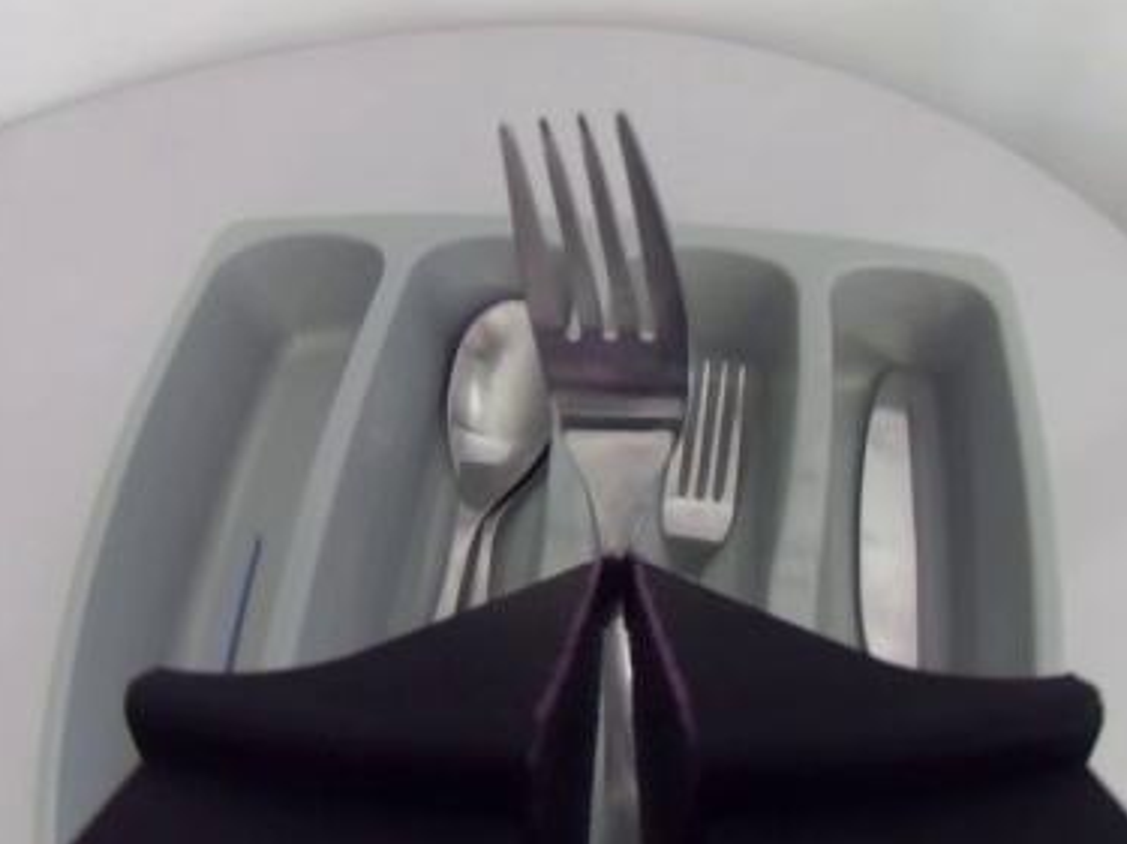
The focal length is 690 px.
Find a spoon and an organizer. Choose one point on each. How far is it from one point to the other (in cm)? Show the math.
Spoon: pixel (494, 391), depth ≈ 22.3 cm
Organizer: pixel (274, 509), depth ≈ 22.9 cm
Offset in the image plane ≈ 9.7 cm
Depth offset = 22.9 − 22.3 = 0.6 cm
Distance = √(offset in the image plane² + depth offset²) = √(9.7² + 0.6²) = 9.7 cm
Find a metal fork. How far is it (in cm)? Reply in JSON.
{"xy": [614, 355], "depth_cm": 10.9}
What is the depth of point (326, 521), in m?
0.168
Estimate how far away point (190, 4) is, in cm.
39.2
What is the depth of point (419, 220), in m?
0.218
